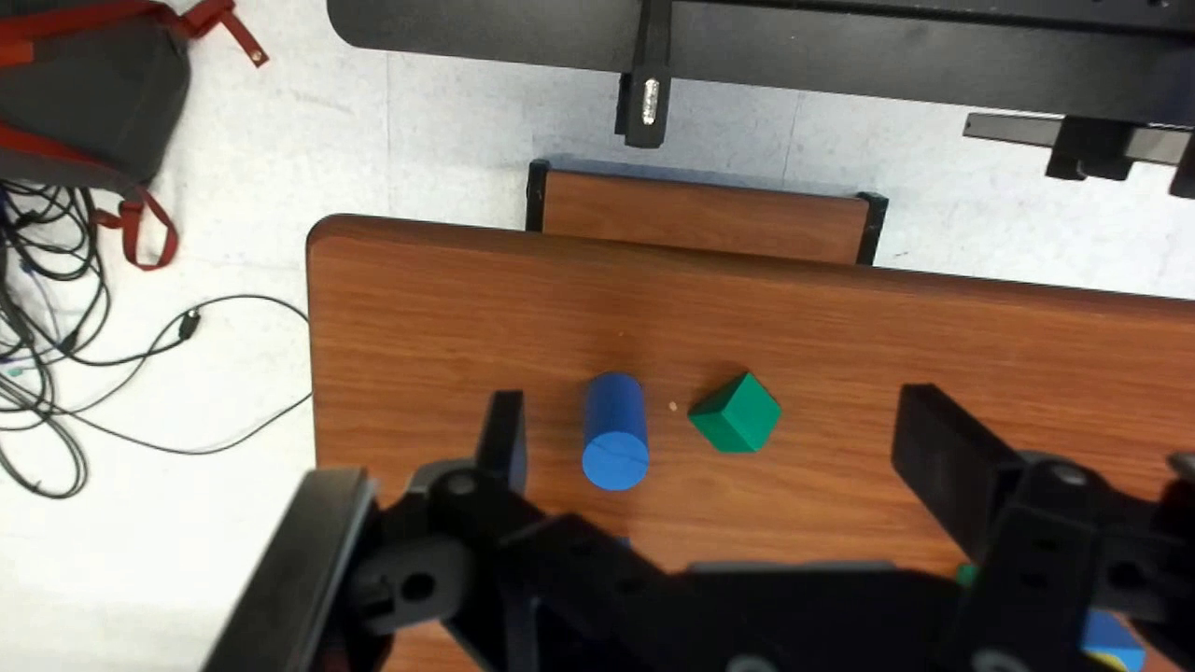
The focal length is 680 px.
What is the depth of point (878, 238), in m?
0.970
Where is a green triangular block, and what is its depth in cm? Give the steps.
Position in the image: (738, 415)
Endpoints: (709, 443), (767, 393)
Size in pixels = √((767 − 709)² + (443 − 393)²) = 77 px
Physical size ≈ 3.9 cm
Distance from the camera = focal length × physical size ÷ size in pixels = 680 × 3.9 ÷ 77 = 34.4 cm
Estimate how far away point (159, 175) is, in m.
1.083
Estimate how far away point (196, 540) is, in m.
1.352
